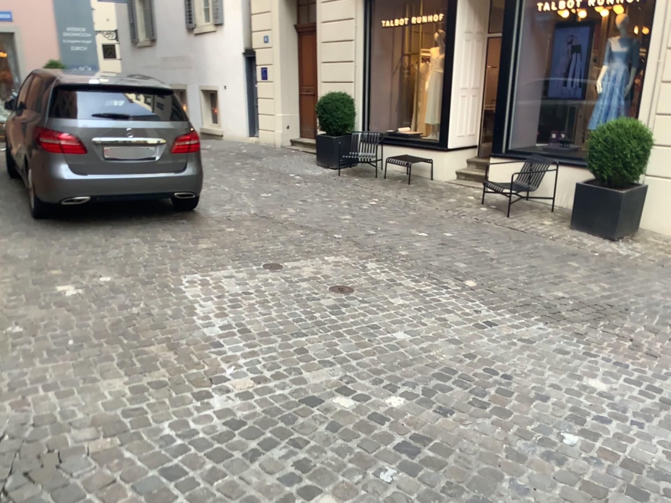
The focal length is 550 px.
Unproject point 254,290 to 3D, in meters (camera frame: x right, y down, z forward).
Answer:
(-0.58, 0.30, 4.25)

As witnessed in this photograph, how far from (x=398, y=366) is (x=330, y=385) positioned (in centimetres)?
49

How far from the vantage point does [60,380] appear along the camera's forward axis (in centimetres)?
269

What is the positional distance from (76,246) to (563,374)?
413cm

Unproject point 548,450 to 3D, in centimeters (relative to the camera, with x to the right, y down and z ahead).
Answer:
(98, 89, 247)

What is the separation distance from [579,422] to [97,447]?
2.24m

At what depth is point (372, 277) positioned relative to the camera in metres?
4.84

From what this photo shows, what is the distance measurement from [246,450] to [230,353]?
962 millimetres

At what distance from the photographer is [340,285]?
179 inches

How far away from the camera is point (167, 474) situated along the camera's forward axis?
2064 millimetres

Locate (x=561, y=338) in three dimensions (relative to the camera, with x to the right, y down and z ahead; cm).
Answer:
(164, 61, 390)

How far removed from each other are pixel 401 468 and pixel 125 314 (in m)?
2.17

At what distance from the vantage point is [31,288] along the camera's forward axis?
3.88m

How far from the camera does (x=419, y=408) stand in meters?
2.73

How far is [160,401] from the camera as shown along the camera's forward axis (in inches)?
102

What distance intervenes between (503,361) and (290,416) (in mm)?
1515

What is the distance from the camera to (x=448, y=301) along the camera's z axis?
4.46m

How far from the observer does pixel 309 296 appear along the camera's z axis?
167 inches

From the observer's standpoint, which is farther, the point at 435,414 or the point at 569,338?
the point at 569,338
